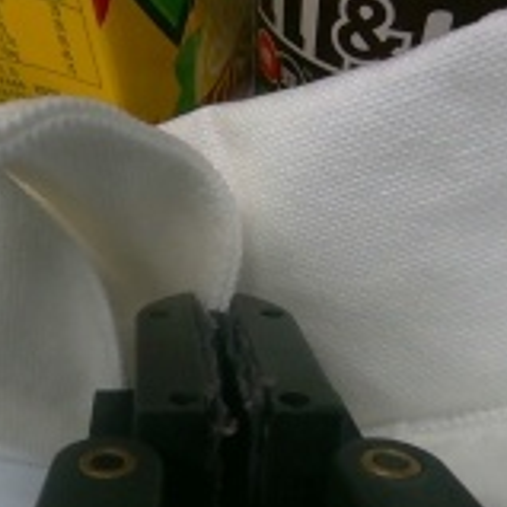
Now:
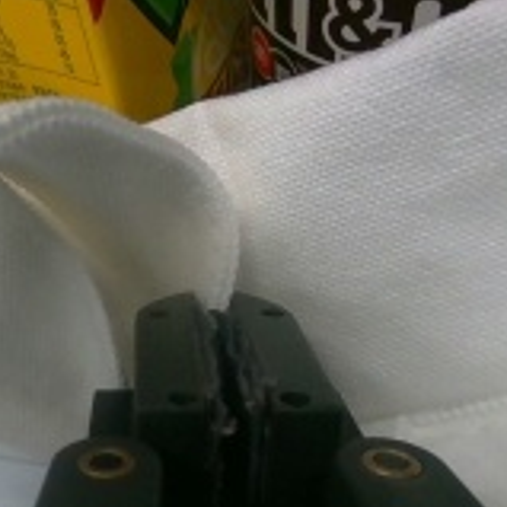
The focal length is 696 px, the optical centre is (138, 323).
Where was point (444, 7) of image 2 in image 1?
[456, 19]
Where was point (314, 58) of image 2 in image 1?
[322, 65]
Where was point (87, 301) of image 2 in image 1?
[91, 302]
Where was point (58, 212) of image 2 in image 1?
[65, 213]
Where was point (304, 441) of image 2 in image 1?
on the gripper
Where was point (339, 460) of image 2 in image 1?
on the gripper
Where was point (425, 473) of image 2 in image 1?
on the gripper
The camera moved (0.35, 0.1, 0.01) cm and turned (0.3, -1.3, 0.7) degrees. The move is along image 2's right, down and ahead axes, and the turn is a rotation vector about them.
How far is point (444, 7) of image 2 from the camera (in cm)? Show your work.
Same point in image 1: (456, 19)
Lens distortion: small
Without the rotation = (456, 19) rotated by (-0.3, 1.3, -0.7) degrees = (471, 16)
Shift in x = 471 - 444 = 27 px
Pixels from centre = 471 - 138 = 333 px
Depth = (focal length * move right - pixels from centre * move ahead) / shift = (696 * 0.35 - 333 * 0.01) / 27 = (243.6 - 3.33) / 27 = 240.27 / 27 = 8.9 cm
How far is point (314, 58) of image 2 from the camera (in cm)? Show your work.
Same point in image 1: (322, 65)
Lens distortion: small
Without the rotation = (322, 65) rotated by (-0.3, 1.3, -0.7) degrees = (335, 65)
Shift in x = 335 - 314 = 21 px
Pixels from centre = 335 - 138 = 197 px
Depth = (focal length * move right - pixels from centre * move ahead) / shift = (696 * 0.35 - 197 * 0.01) / 21 = (243.6 - 1.97) / 21 = 241.63 / 21 = 11.5 cm
